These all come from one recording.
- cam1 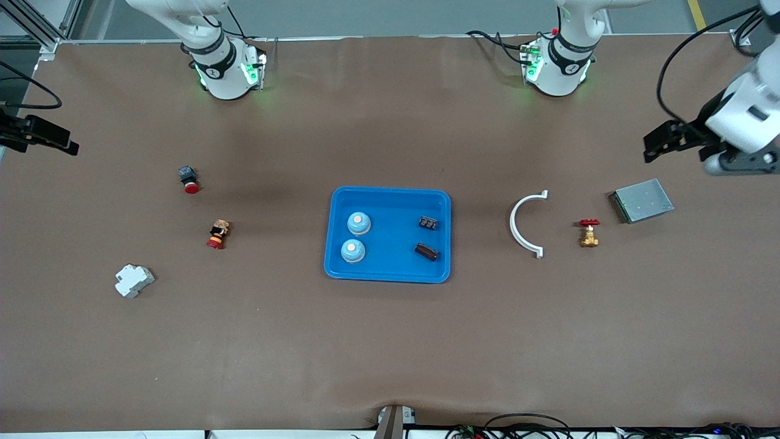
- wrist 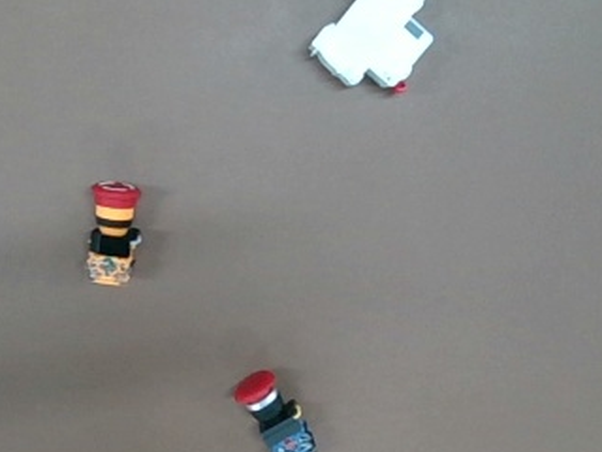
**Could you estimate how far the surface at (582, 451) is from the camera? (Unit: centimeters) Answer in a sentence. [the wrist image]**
The distance between the lens and the surface at (582, 451) is 63.9 centimetres.

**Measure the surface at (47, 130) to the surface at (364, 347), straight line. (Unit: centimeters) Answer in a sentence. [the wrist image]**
The actual distance between the surface at (47, 130) and the surface at (364, 347) is close to 31.0 centimetres.

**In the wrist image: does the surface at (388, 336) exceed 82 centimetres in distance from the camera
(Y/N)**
N

